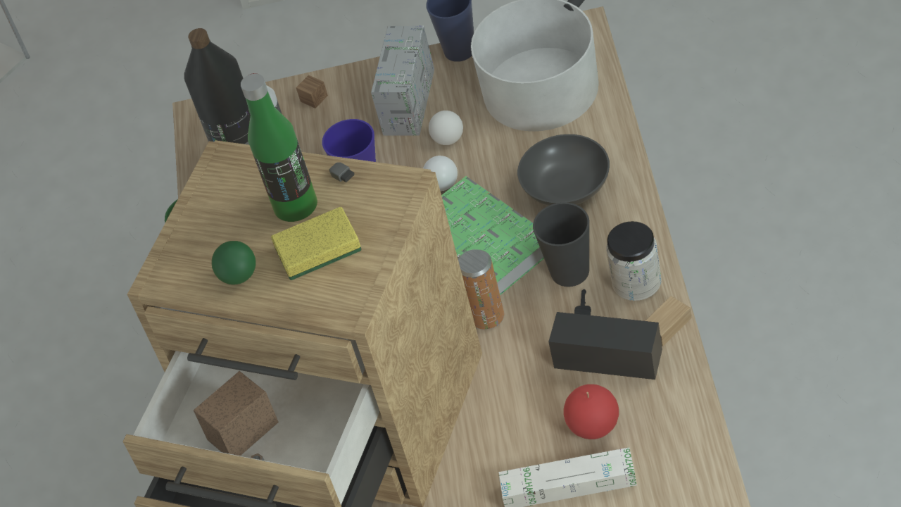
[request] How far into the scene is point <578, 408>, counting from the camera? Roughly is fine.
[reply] Close to 9 feet.
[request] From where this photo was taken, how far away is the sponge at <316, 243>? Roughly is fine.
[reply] It's about 8 feet away.
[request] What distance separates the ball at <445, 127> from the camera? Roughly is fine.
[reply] Around 10 feet.
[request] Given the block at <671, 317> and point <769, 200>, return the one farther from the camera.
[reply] Point <769, 200> is further.
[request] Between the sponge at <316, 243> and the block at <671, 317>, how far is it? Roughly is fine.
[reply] They're about 2 feet apart.
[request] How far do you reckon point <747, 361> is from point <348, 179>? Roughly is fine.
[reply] Around 4 feet, point to point.
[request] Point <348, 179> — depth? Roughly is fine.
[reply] Somewhere near 8 feet.
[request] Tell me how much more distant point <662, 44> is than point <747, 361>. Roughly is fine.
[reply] Point <662, 44> is farther by 2 feet.
